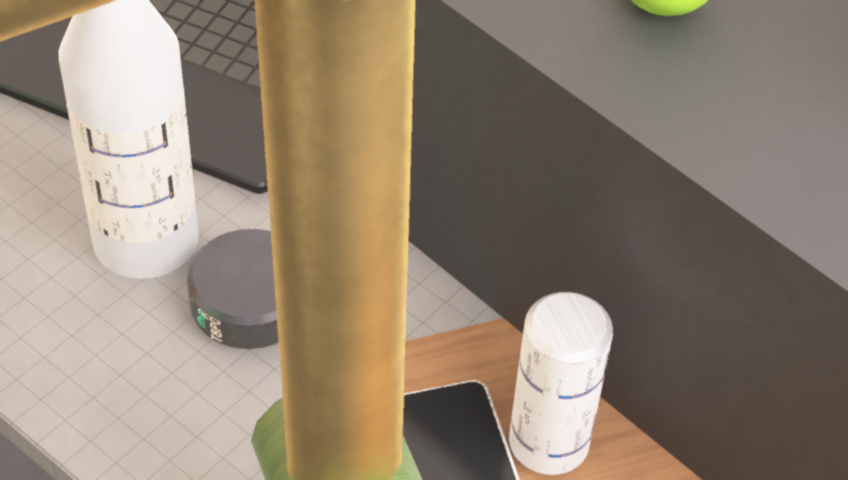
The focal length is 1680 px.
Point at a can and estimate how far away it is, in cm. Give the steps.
Position in the image: (559, 382)
Edges: (517, 377), (600, 389)
Size in pixels = sqrt((600 - 517)^2 + (389 - 377)^2) = 84 px
Physical size: about 5.2 cm
Distance = focal length * physical size / size in pixels = 1680 * 5.2 / 84 = 104.0 cm
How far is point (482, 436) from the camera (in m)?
1.10
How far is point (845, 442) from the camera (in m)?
0.96
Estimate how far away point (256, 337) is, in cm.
114.0
